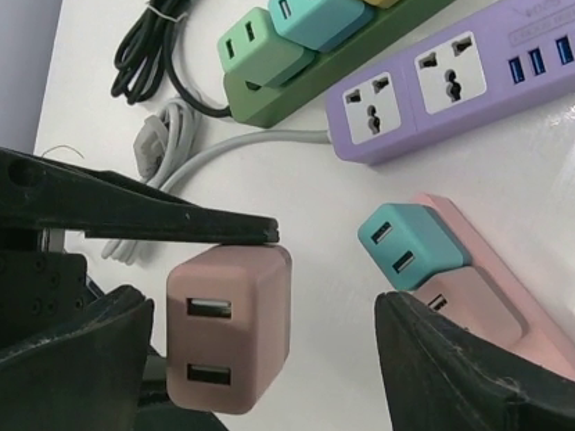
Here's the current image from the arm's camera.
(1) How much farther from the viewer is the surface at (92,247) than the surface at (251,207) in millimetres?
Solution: 167 mm
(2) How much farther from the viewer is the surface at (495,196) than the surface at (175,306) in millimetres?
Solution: 158 mm
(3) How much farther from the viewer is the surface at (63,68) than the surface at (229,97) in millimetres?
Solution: 237 mm
